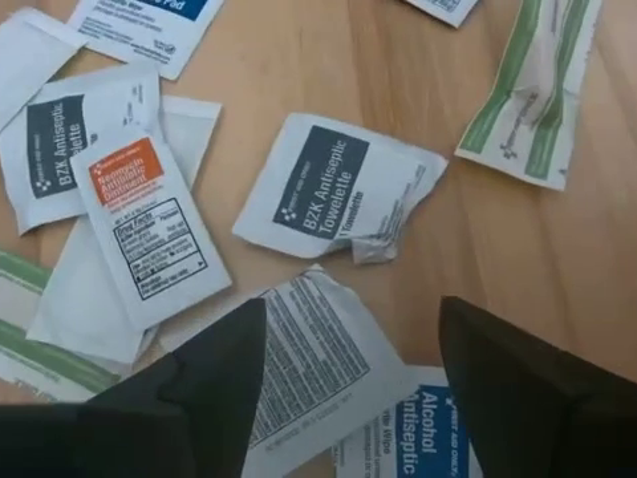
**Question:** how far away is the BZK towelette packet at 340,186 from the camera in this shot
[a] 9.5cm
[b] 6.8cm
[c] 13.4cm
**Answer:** c

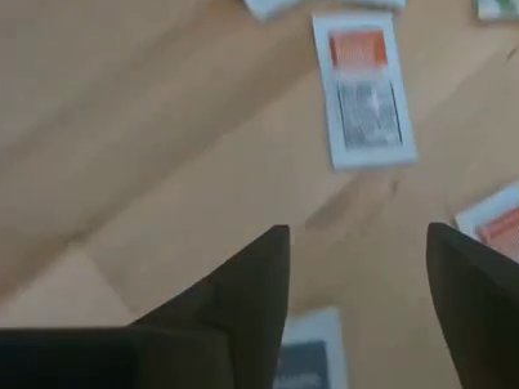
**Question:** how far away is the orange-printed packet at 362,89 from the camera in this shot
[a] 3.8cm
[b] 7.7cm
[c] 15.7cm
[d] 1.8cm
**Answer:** c

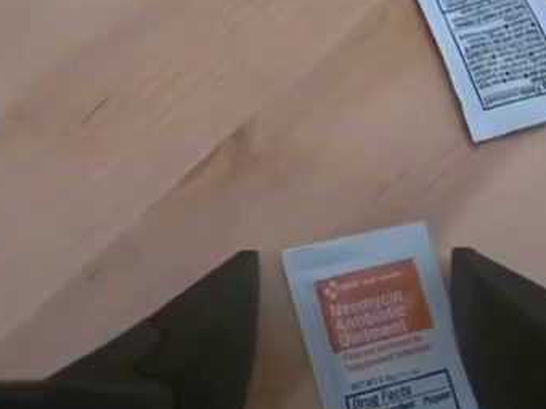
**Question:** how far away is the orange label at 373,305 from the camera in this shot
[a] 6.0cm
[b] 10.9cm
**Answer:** b

